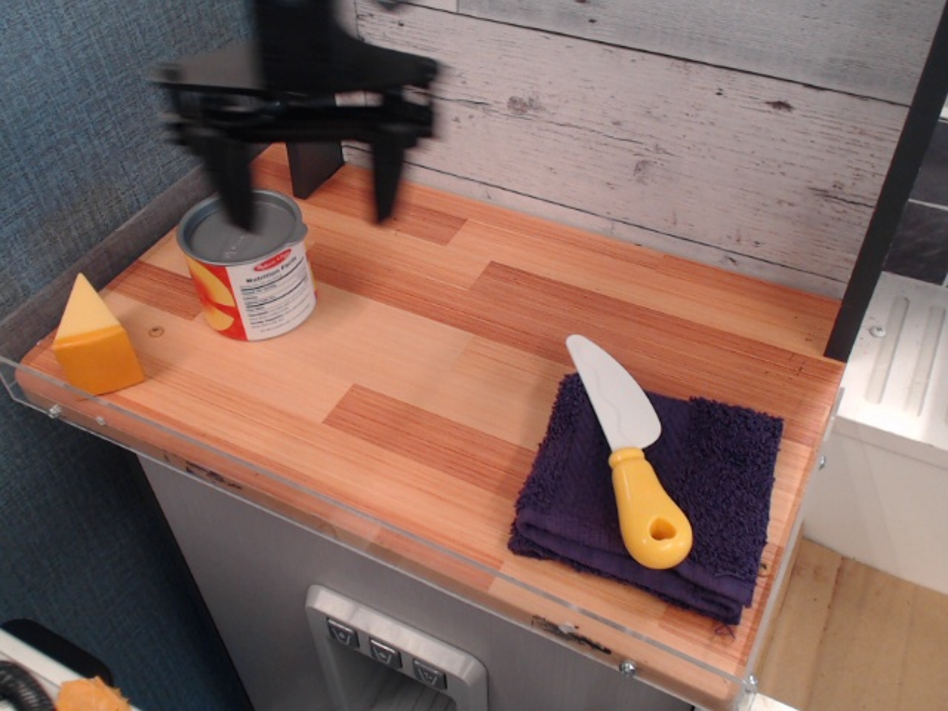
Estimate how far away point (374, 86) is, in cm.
32.7
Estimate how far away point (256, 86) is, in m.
0.323
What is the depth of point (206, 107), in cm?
33.1
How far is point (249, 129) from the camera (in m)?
0.341
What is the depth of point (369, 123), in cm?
34.4
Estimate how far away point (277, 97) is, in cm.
32.3
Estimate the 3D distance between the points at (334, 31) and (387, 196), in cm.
7.3
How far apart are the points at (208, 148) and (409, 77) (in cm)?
7.9
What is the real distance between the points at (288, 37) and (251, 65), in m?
0.031
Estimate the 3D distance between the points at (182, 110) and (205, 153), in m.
0.017
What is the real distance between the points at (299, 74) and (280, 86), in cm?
0.9
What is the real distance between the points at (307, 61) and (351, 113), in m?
0.034
